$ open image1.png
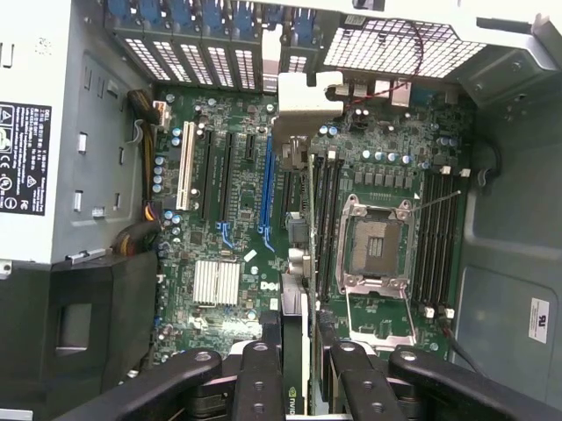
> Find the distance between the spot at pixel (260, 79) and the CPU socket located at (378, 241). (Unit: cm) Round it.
19
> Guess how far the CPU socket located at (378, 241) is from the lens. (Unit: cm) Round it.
35
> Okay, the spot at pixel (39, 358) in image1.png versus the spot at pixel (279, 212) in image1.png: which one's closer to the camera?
spot at pixel (39, 358) in image1.png
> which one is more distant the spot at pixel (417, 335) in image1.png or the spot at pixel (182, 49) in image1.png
spot at pixel (417, 335) in image1.png
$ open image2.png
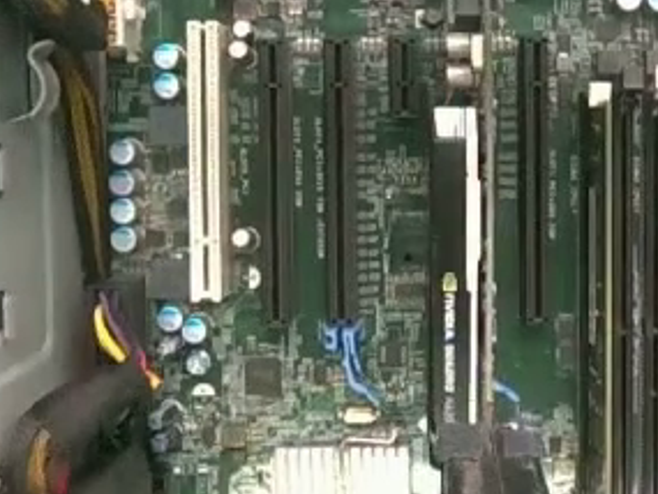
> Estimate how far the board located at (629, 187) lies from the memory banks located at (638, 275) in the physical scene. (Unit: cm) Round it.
3
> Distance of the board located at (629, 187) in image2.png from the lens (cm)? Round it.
28
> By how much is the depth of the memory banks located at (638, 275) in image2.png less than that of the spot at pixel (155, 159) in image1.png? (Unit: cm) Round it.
6
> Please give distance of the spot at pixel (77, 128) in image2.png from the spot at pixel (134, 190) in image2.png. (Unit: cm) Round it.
3
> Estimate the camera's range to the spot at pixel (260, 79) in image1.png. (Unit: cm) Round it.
31
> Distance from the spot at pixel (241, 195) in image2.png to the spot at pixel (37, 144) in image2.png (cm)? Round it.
6
